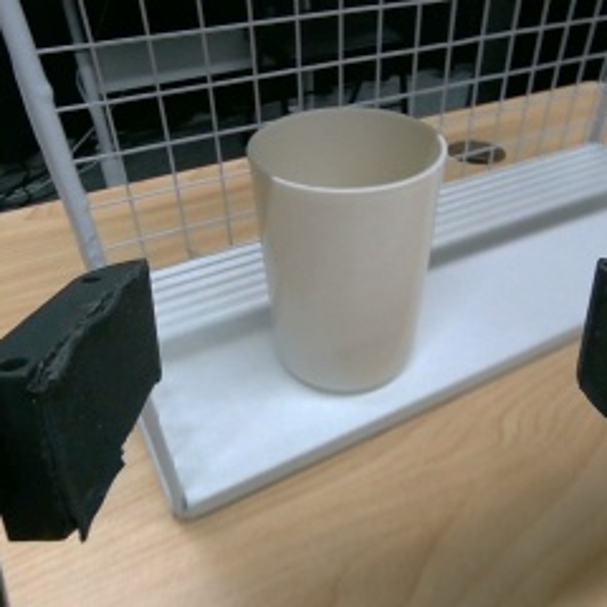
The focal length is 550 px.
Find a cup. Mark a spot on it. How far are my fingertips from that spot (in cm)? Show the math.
Where the fingertips would meet: pixel (380, 313), depth ≈ 11.2 cm
Cup: pixel (345, 160), depth ≈ 23.5 cm
Forward = object depth − fingertip depth = 23.5 − 11.2 = 12.3 cm
Right of the fingertips ≈ -0.4 cm
Down from the fingertips ≈ -6.3 cm
Distance = √(forward² + right² + down²) = √(12.3² + (-0.4)² + (-6.3)²) = 13.8 cm
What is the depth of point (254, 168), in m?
0.188
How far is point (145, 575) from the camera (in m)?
0.197
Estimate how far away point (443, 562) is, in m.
0.200
